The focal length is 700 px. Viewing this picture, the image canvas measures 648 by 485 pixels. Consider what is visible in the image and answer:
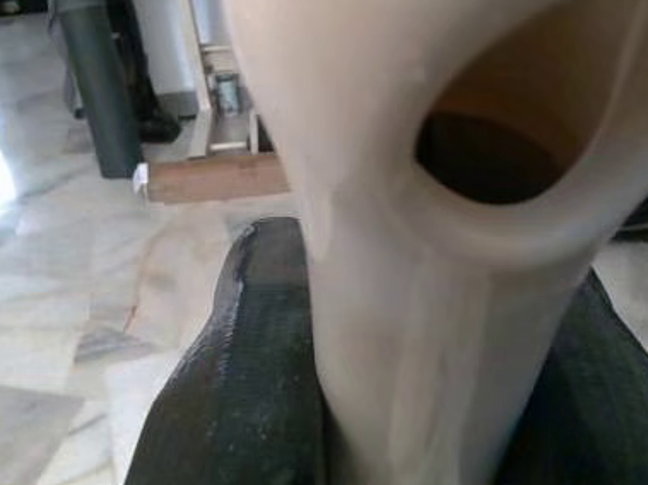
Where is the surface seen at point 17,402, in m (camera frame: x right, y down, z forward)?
(-0.514, 0.268, 1.203)

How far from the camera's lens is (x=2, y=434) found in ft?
3.752

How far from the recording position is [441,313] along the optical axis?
53 mm

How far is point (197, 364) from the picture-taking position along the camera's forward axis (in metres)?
0.066

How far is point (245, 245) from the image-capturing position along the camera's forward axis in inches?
3.23

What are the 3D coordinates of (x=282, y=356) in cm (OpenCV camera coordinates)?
(-0.4, 1.0, 6.4)

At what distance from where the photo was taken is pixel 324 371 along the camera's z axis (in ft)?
0.209

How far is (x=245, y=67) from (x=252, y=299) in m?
0.024

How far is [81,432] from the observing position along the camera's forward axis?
3.717ft

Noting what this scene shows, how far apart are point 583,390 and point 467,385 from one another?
12 mm

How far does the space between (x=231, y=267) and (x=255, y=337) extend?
1.4cm

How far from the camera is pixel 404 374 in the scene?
2.27 inches

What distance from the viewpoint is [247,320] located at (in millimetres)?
68

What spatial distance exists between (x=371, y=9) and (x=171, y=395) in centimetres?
3.9

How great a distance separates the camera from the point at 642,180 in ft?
0.184

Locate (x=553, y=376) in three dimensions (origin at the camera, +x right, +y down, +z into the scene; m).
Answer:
(0.021, 0.012, 0.064)
